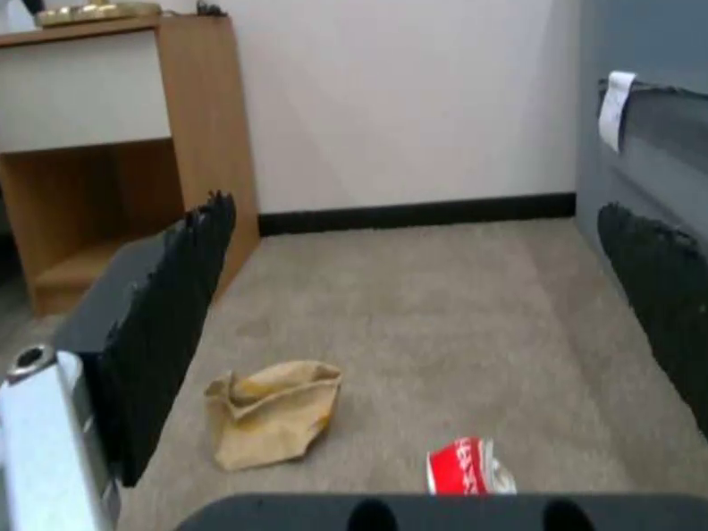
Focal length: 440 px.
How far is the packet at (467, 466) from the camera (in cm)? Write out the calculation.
Physical size ≈ 8.9 cm
Edges: (426, 468), (503, 465)
Size in pixels = √((503 − 426)² + (468 − 465)²) = 77 px
Distance from the camera = focal length × physical size / size in pixels = 440 × 8.9 / 77 = 50.9 cm
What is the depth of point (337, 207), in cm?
117.2
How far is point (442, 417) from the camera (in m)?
0.60
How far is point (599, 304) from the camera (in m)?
0.78
